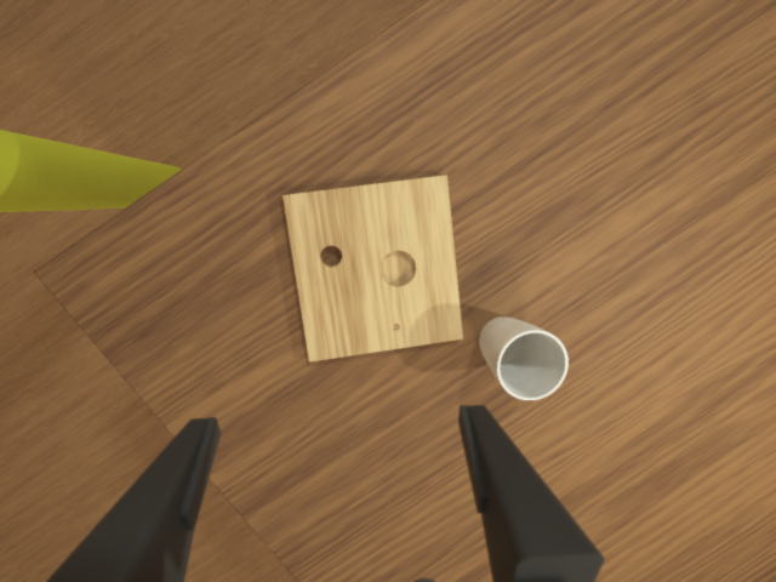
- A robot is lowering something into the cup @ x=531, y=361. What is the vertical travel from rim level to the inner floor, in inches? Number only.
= 2.9
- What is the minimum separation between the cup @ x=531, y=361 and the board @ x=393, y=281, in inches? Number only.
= 0.7
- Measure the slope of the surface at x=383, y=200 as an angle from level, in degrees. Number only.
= 0
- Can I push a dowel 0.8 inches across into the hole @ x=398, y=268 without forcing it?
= Yes.
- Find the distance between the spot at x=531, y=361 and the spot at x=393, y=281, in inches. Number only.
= 5.9
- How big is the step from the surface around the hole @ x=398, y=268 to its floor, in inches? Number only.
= 0.4
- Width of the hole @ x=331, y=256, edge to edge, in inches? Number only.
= 0.8
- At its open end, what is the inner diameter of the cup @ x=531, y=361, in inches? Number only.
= 2.2
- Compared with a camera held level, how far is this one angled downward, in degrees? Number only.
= 78
